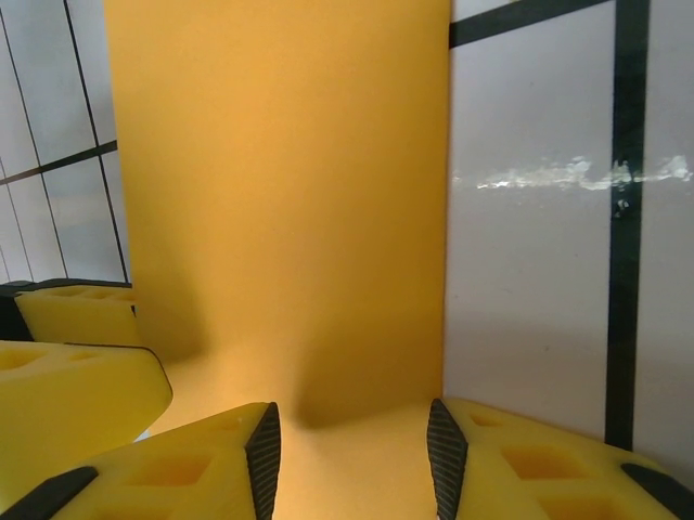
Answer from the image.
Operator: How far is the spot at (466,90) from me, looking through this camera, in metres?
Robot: That's 0.074 metres.
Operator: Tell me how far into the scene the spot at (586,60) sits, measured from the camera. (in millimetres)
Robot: Approximately 61 millimetres.
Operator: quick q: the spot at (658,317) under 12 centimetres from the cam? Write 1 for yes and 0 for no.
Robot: 1
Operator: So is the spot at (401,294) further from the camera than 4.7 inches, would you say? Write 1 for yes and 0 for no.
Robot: 0
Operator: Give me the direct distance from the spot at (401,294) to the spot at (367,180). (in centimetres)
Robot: Looks like 2.5 centimetres.
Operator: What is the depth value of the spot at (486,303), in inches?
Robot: Somewhere near 3.2 inches.
